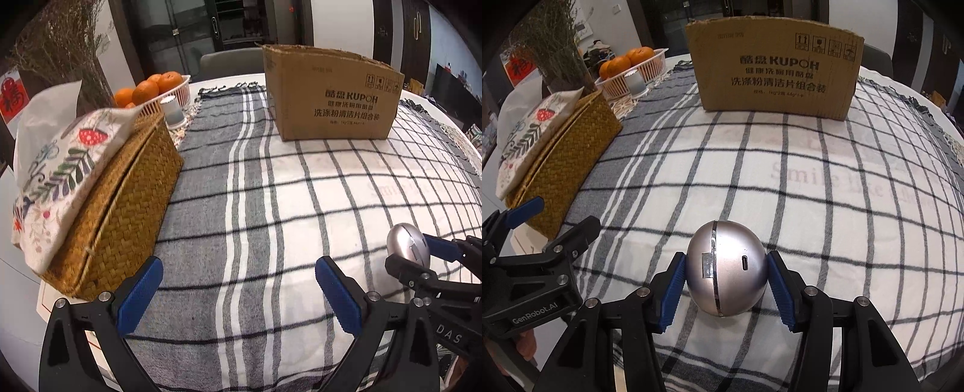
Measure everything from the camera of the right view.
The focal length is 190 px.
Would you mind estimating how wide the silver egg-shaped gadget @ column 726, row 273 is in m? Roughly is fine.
0.05 m, roughly.
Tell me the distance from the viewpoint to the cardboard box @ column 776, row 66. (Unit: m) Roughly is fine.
Roughly 0.18 m from the viewpoint.
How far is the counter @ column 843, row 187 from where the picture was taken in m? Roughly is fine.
Approximately 0.18 m.
